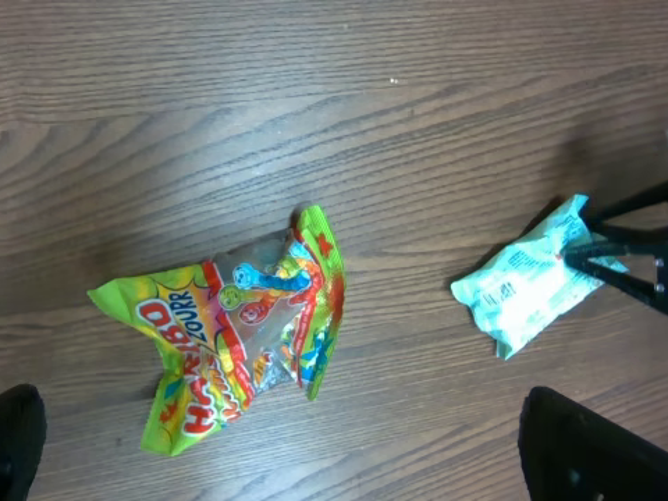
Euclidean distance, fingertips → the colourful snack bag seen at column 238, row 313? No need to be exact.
about 8 in
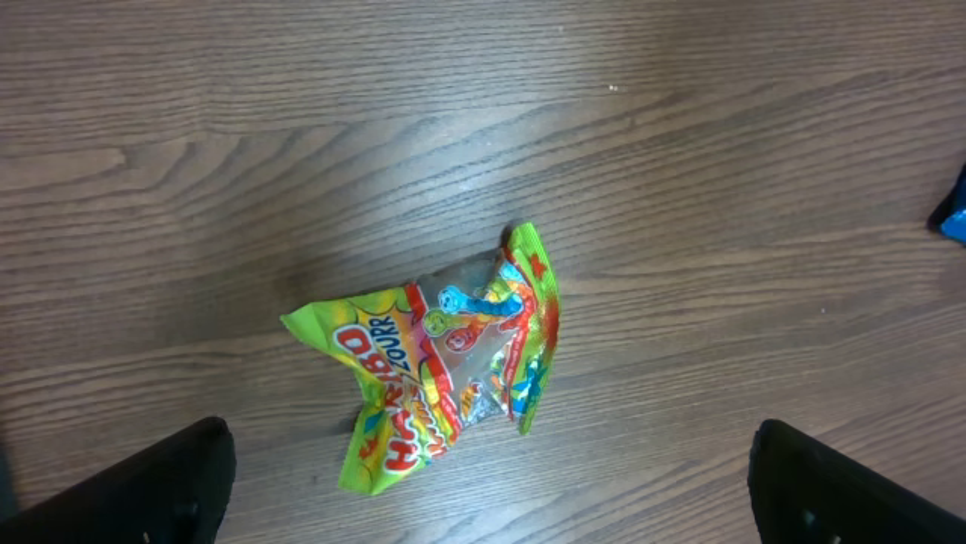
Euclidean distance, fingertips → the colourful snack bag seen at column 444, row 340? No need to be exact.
about 8 in
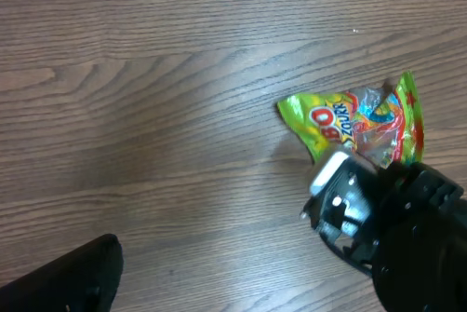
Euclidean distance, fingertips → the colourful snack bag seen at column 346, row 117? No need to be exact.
about 10 in
